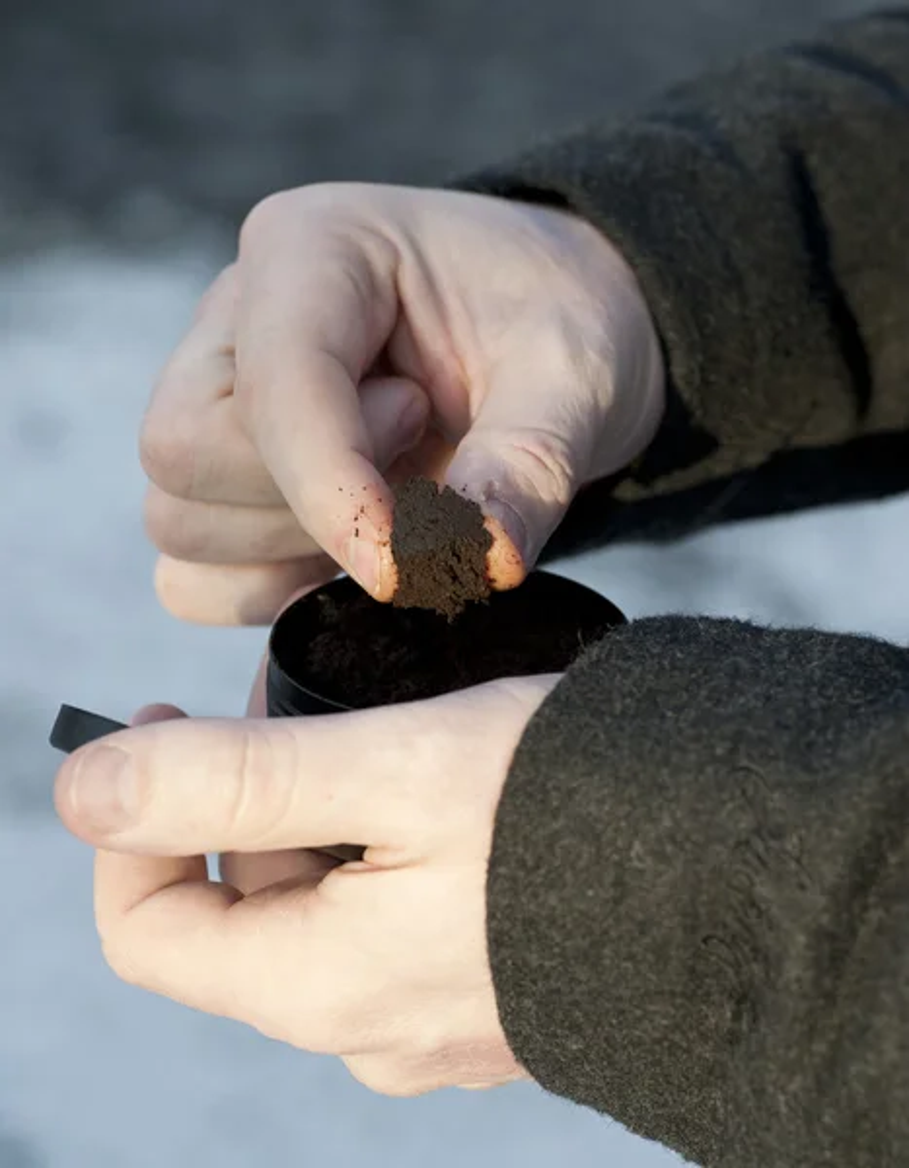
The camera is separated from the round container by 18 inches.
The maximum extent of the round container is roughly 3 inches.
